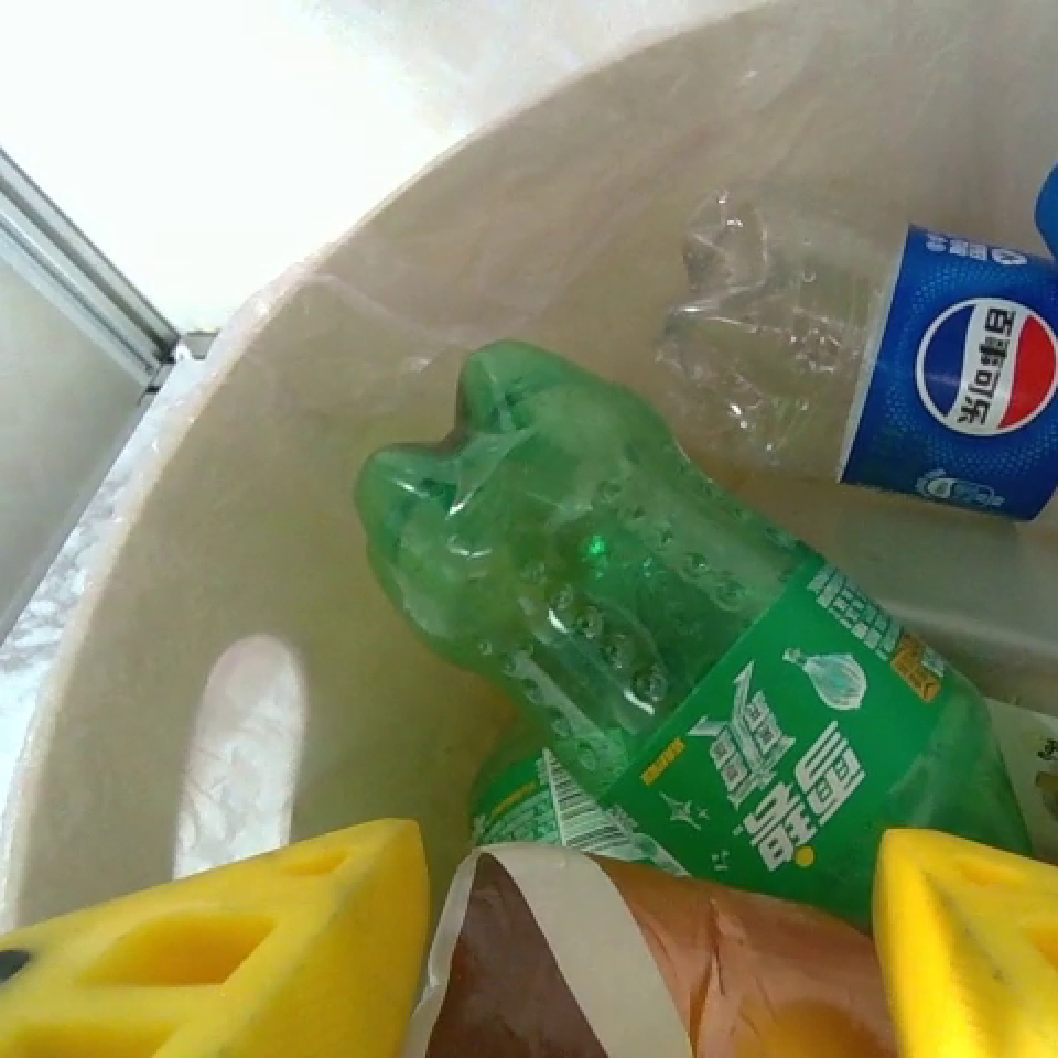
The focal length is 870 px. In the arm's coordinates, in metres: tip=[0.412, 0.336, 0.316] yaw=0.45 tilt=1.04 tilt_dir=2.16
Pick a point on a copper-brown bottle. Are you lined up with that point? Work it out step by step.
Copper-brown bottle: at (649, 981)
Spot straight below the gripper: (667, 884)
Error right in the picture ≈ -0.001 m
Error up in the picture ≈ -0.011 m
Picture right, in the arm's axes = (cos(yaw), sin(yaw)) = (cos(0.45), sin(0.45)) = (0.900, 0.435)
Picture up, in the arm's axes = (-sin(yaw), cos(yaw)) = (-0.435, 0.900)
Move = error right * picture right + error up * picture up = -0.001 * (0.900, 0.435) + (-0.011) * (-0.435, 0.900) = (0.004, -0.010) m
Goal = tip + move = (0.412, 0.336) + (0.004, -0.010) = (0.416, 0.326) m
Length of the move = sqrt(0.004^2 + (-0.010)^2) = 0.011 m
Lined up (within 0.02 m)? 0.011 < 0.02, so yes
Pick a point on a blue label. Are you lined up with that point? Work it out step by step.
Blue label: at (913, 364)
Spot straight below the gripper: (667, 884)
Error right in the picture ≈ 0.044 m
Error up in the picture ≈ 0.104 m
Picture right, in the arm's axes = (cos(yaw), sin(yaw)) = (cos(0.45), sin(0.45)) = (0.900, 0.435)
Picture up, in the arm's axes = (-sin(yaw), cos(yaw)) = (-0.435, 0.900)
Move = error right * picture right + error up * picture up = 0.044 * (0.900, 0.435) + 0.104 * (-0.435, 0.900) = (-0.006, 0.113) m
Goal = tip + move = (0.412, 0.336) + (-0.006, 0.113) = (0.406, 0.449) m
Length of the move = sqrt((-0.006)^2 + 0.113^2) = 0.113 m
Lined up (within 0.02 m)? 0.113 >= 0.02, so no
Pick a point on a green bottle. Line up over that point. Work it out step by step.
Green bottle: at (693, 662)
Spot straight below the gripper: (667, 884)
Error right in the picture ≈ 0.000 m
Error up in the picture ≈ 0.037 m
Picture right, in the arm's axes = (cos(yaw), sin(yaw)) = (cos(0.45), sin(0.45)) = (0.900, 0.435)
Picture up, in the arm's axes = (-sin(yaw), cos(yaw)) = (-0.435, 0.900)
Move = error right * picture right + error up * picture up = 0.000 * (0.900, 0.435) + 0.037 * (-0.435, 0.900) = (-0.016, 0.033) m
Goal = tip + move = (0.412, 0.336) + (-0.016, 0.033) = (0.396, 0.369) m
Length of the move = sqrt((-0.016)^2 + 0.033^2) = 0.037 m
Lined up before the move (within 0.02 m)? 0.037 >= 0.02, so no
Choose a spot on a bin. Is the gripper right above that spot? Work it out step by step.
Bin: at (230, 508)
Spot straight below the gripper: (667, 884)
Error right in the picture ≈ -0.081 m
Error up in the picture ≈ 0.068 m
Picture right, in the arm's axes = (cos(yaw), sin(yaw)) = (cos(0.45), sin(0.45)) = (0.900, 0.435)
Picture up, in the arm's axes = (-sin(yaw), cos(yaw)) = (-0.435, 0.900)
Move = error right * picture right + error up * picture up = -0.081 * (0.900, 0.435) + 0.068 * (-0.435, 0.900) = (-0.102, 0.026) m
Goal = tip + move = (0.412, 0.336) + (-0.102, 0.026) = (0.310, 0.362) m
Length of the move = sqrt((-0.102)^2 + 0.026^2) = 0.105 m
Lined up (within 0.02 m)? 0.105 >= 0.02, so no
